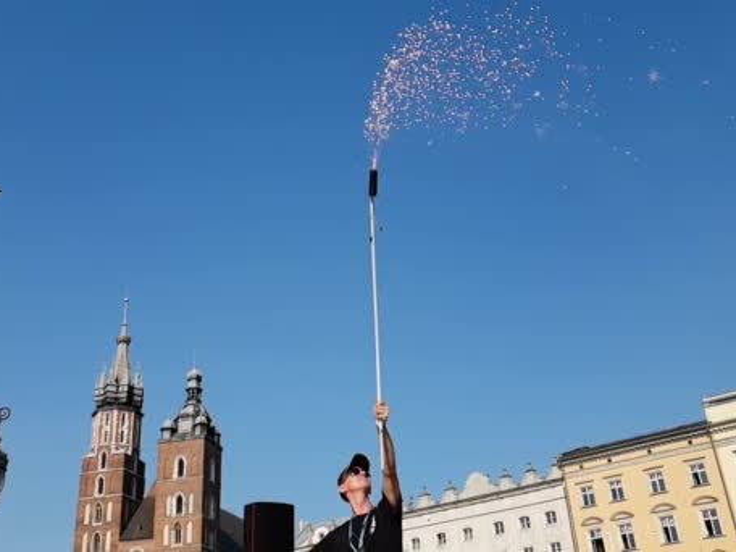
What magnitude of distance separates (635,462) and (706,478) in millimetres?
3771

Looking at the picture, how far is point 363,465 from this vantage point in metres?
4.33

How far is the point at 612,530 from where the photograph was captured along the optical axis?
44.1 metres

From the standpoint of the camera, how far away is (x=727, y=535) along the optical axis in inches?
1598

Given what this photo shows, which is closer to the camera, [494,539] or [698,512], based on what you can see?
[698,512]

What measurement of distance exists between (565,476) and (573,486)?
773mm

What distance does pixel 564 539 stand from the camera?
47936 millimetres

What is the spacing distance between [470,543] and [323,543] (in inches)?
2020

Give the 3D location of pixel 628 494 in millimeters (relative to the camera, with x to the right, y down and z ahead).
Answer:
(14754, 12421, 44146)

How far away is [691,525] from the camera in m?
41.8

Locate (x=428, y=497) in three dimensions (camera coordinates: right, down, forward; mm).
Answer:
(4404, 16305, 56255)

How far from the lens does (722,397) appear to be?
43071 millimetres

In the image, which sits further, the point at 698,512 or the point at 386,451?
the point at 698,512

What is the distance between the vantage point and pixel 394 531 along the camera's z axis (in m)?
3.92

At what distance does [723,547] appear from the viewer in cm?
4034

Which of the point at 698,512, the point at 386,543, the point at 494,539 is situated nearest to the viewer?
the point at 386,543

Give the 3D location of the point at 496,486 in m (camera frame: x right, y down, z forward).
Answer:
(8.99, 14.83, 54.20)

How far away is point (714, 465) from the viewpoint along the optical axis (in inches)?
1659

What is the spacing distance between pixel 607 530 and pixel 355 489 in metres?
44.3

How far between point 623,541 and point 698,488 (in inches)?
200

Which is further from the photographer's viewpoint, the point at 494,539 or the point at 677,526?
the point at 494,539

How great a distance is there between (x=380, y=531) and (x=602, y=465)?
45.0 metres

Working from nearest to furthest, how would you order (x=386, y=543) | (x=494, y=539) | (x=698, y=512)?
(x=386, y=543) < (x=698, y=512) < (x=494, y=539)
